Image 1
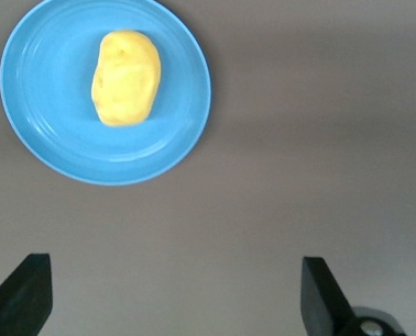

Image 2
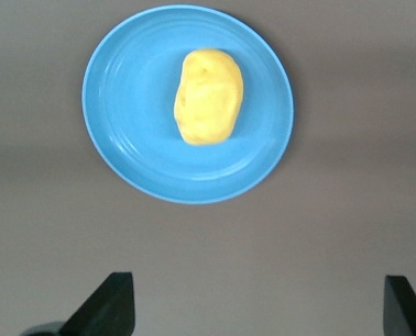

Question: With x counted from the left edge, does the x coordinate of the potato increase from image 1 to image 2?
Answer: yes

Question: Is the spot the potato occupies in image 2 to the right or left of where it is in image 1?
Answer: right

